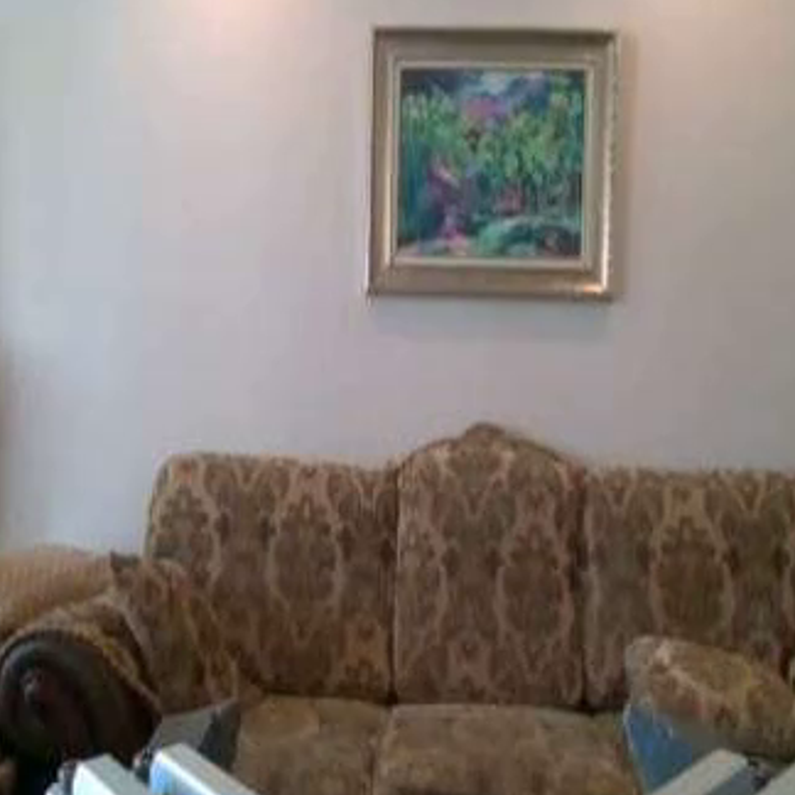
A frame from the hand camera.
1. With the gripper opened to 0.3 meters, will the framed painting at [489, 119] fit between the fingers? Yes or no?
no
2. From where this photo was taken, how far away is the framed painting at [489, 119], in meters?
Depth: 2.592 meters.
